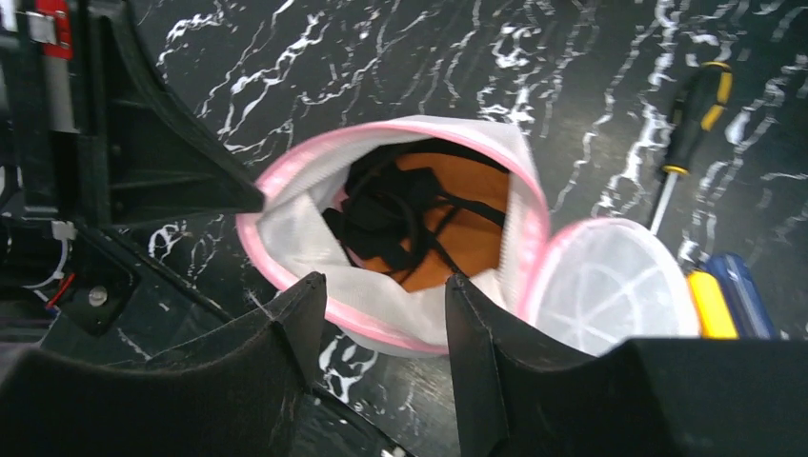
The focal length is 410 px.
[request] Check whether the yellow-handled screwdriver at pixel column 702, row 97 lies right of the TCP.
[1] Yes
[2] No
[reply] 1
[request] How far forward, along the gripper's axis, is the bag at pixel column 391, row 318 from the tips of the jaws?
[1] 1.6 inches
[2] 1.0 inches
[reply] 1
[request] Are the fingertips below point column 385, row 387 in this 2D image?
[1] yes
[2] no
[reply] 2
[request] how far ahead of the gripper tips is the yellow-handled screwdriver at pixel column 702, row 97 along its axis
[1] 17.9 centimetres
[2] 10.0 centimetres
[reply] 1
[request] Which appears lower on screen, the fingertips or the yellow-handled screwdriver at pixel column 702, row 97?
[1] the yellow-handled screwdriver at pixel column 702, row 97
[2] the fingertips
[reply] 2
